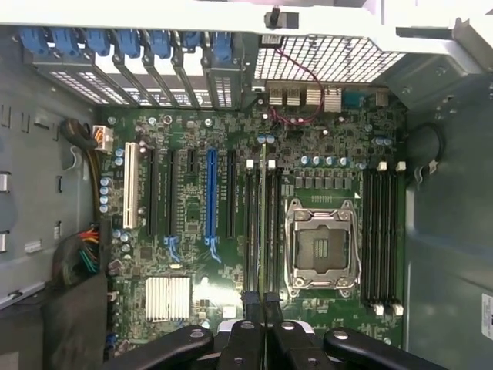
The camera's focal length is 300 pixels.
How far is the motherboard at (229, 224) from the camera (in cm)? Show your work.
Physical size ≈ 30.6 cm
Edge pixels: (113, 229), (402, 219)
Size in the image = √((402 - 113)² + (229 - 219)²) = 289 px
Depth = focal length · physical size / size in the image = 300 · 30.6 / 289 = 31.8 cm
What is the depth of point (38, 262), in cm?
22.9
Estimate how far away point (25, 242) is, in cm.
21.6
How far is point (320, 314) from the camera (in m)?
0.321
